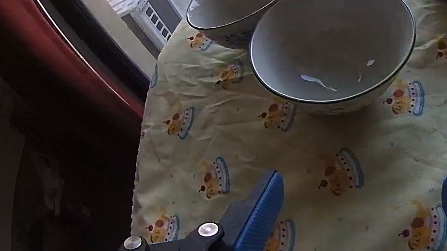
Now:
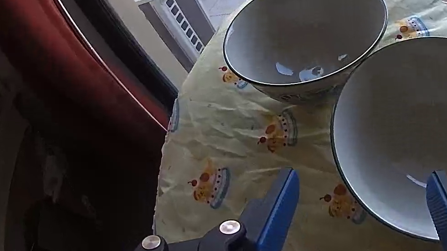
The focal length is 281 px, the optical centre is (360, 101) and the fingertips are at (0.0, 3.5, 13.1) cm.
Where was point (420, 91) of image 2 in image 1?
[320, 21]
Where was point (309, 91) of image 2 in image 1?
[241, 30]
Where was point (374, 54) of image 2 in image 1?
out of view
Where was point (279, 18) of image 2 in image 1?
out of view
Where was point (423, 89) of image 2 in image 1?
[322, 20]
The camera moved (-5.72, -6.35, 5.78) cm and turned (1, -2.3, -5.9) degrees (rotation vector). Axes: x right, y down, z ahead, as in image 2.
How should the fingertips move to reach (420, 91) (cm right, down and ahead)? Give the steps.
Match in image 1: (320, 21)
Lens distortion: small
Without the rotation = (320, 21) rotated by (-1, 2.3, 5.9) degrees = (340, 24)
Parallax in x = 340 - 420 = -80 px
Pixels from centre = 340 - 360 = -20 px
Depth = (focal length · move right - pixels from centre · move ahead) / parallax = (281 · (-5.72) - (-20) · 5.78) / (-80) = (-1607.32 - (-115.6)) / (-80) = -1491.72 / (-80) = 18.6 cm
Right of the camera = (x - centre x) · depth / focal length = (420 - 360) · 18.6 / 281 = 4.0 cm
Down from the camera = (y - centre y) · depth / focal length = (91 - 101) · 18.6 / 281 = -0.7 cm
Offset = (right, down, depth) - fingertips = (4.0, -0.7, 18.6) - (0.0, 3.5, 13.1) = (4.0, -4.2, 5.5) cm
Between the fingers? no
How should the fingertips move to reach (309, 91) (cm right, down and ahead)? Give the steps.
Match in image 1: (241, 30)
Lens distortion: too large to triangulate
Estimated depth ≈ 17.9 cm
Right of the camera = (x - centre x) · depth / focal length = (309 - 360) · 17.9 / 281 = -3.2 cm
Down from the camera = (y - centre y) · depth / focal length = (91 - 101) · 17.9 / 281 = -0.6 cm
Offset = (right, down, depth) - fingertips = (-3.2, -0.6, 17.9) - (0.0, 3.5, 13.1) = (-3.2, -4.1, 4.8) cm
Between the fingers? no
